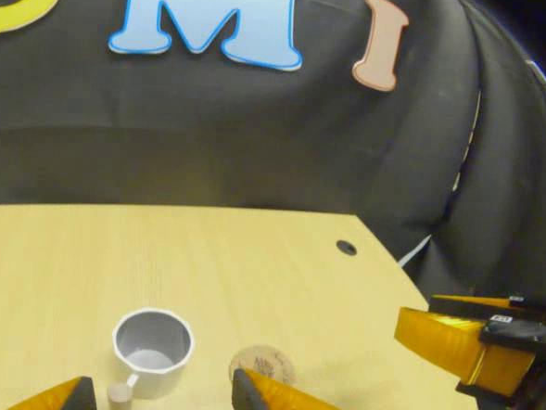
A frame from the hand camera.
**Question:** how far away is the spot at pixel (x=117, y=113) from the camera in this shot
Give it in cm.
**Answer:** 55.6 cm.

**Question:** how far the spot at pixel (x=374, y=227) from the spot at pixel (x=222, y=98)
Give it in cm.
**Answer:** 67.9 cm.

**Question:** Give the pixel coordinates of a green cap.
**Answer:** Not visible.

